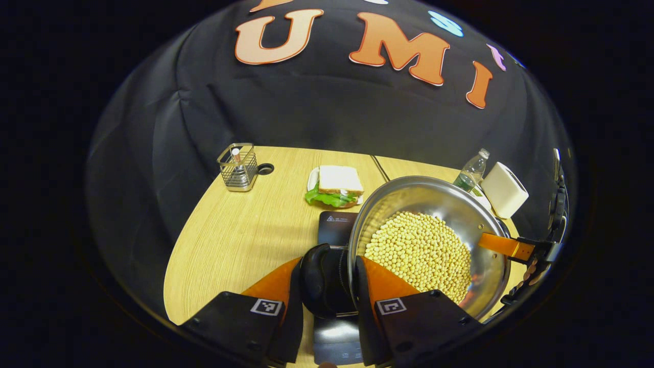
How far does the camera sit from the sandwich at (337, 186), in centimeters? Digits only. 36.9
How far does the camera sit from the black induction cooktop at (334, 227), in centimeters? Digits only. 26.7
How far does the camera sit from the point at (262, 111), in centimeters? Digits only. 52.2
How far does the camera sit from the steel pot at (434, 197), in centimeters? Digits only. 21.6
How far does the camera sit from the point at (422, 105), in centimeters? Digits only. 47.0
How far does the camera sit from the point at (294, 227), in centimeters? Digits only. 32.1
